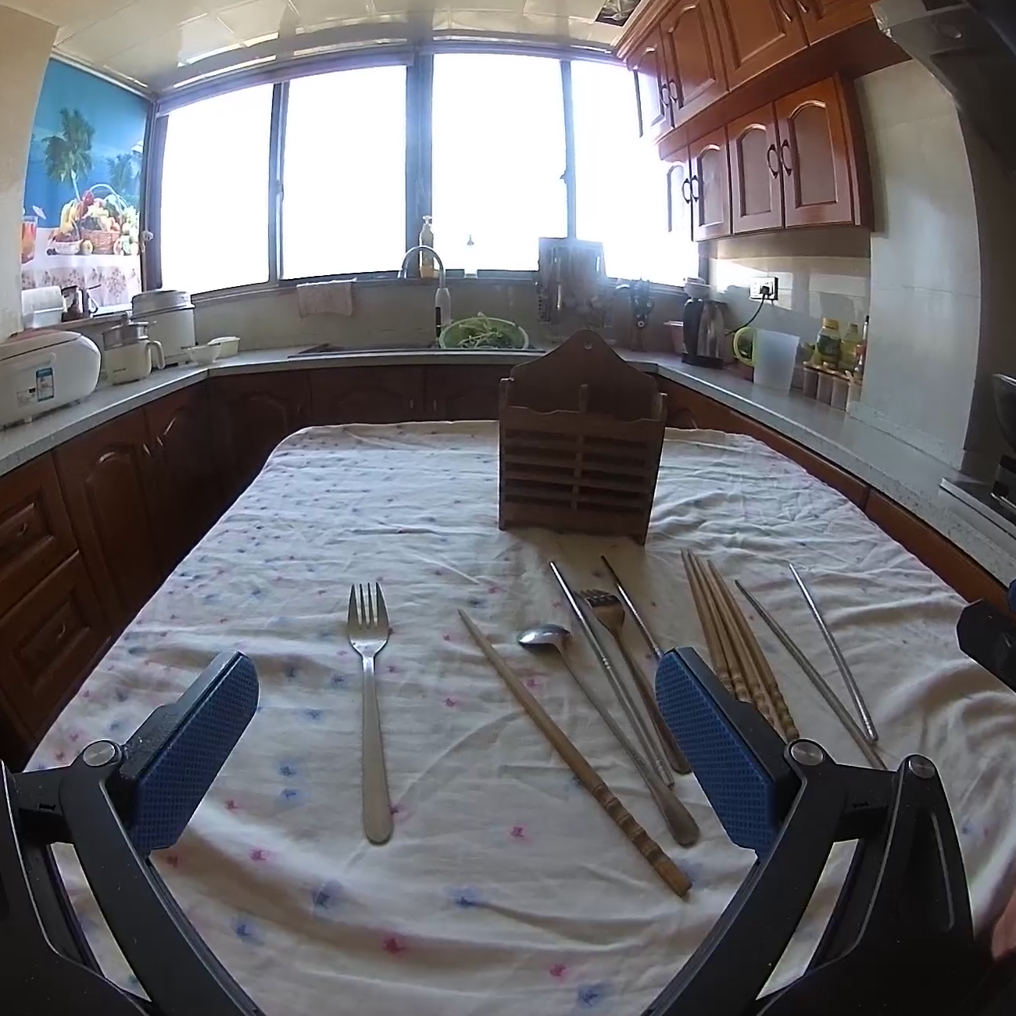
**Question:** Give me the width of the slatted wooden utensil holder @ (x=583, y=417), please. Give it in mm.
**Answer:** 144

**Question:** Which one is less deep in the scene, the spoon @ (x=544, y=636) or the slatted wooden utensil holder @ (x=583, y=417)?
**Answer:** spoon

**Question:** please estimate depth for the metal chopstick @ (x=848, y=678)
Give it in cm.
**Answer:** 23.5

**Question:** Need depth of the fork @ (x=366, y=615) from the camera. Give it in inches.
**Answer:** 12.8

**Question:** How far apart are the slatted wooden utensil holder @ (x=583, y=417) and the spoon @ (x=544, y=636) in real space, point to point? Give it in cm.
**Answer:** 19.2

